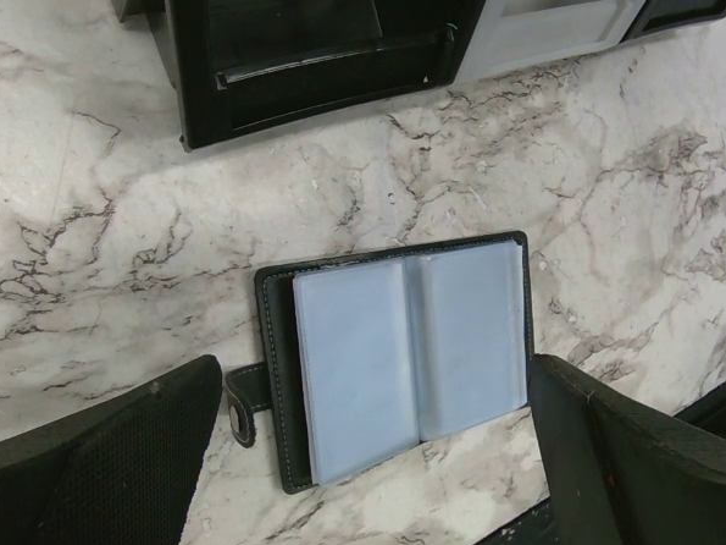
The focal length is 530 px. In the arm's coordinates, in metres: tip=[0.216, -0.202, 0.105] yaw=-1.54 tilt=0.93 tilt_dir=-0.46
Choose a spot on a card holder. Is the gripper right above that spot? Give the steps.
Card holder: at (264, 385)
Going straight down, the gripper lands at: (268, 328)
Gap right in the picture ≈ -0.001 m
Gap up in the picture ≈ -0.025 m
Picture right, in the arm's axes = (cos(yaw), sin(yaw)) = (cos(-1.54), sin(-1.54)) = (0.031, -1.000)
Picture up, in the arm's axes = (-sin(yaw), cos(yaw)) = (1.000, 0.031)
Move = gap right × picture right + gap up × picture up = -0.001 × (0.031, -1.000) + (-0.025) × (1.000, 0.031) = (-0.025, 0.000) m
New position = tip + move = (0.216, -0.202) + (-0.025, 0.000) = (0.191, -0.202) m
Length of the move = √((-0.025)² + 0.000²) = 0.025 m
Lined up (within 0.02 m)? 0.025 ≥ 0.02, so no
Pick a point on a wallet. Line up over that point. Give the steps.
Wallet: at (397, 324)
Going straight down, the gripper lands at: (268, 328)
Gap right in the picture ≈ 0.063 m
Gap up in the picture ≈ -0.002 m
Picture right, in the arm's axes = (cos(yaw), sin(yaw)) = (cos(-1.54), sin(-1.54)) = (0.031, -1.000)
Picture up, in the arm's axes = (-sin(yaw), cos(yaw)) = (1.000, 0.031)
Move = gap right × picture right + gap up × picture up = 0.063 × (0.031, -1.000) + (-0.002) × (1.000, 0.031) = (0.000, -0.063) m
New position = tip + move = (0.216, -0.202) + (0.000, -0.063) = (0.216, -0.265) m
Length of the move = √(0.000² + (-0.063)²) = 0.063 m
Already lined up (within 0.02 m)? 0.063 ≥ 0.02, so no
